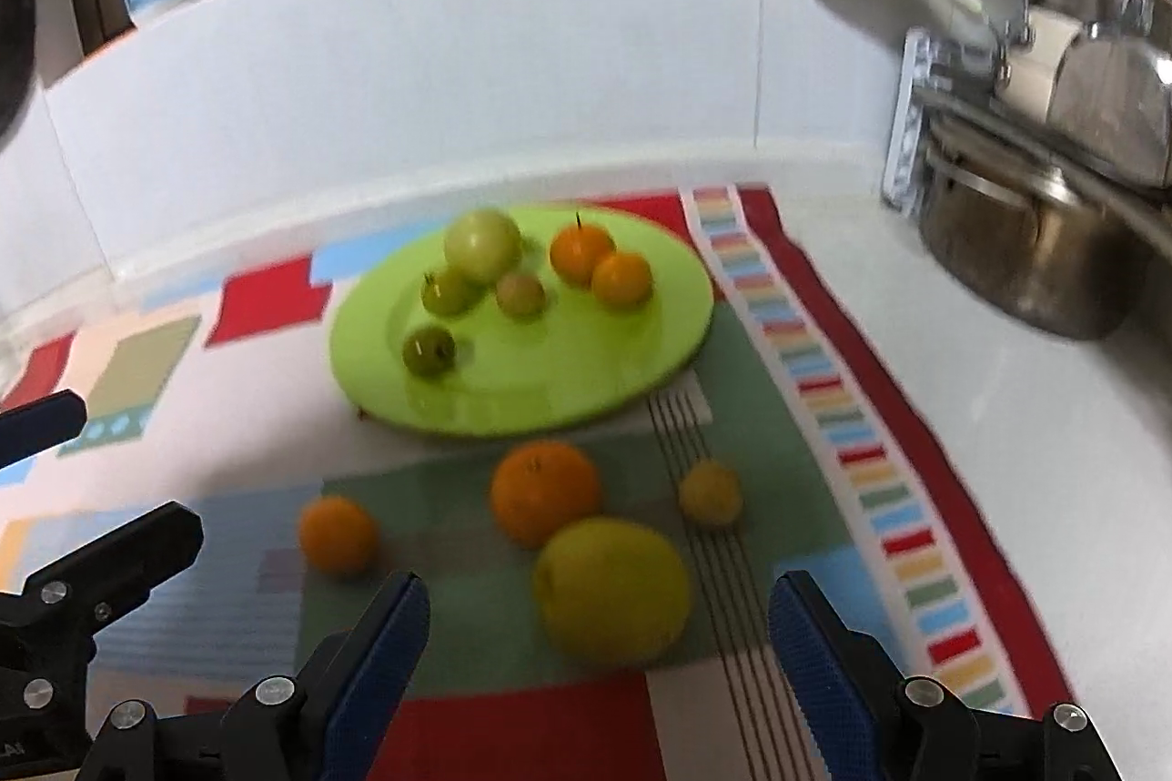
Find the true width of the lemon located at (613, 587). Approximately 5 cm
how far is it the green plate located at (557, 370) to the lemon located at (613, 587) Approximately 15 cm
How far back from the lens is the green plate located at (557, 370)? Approximately 28 cm
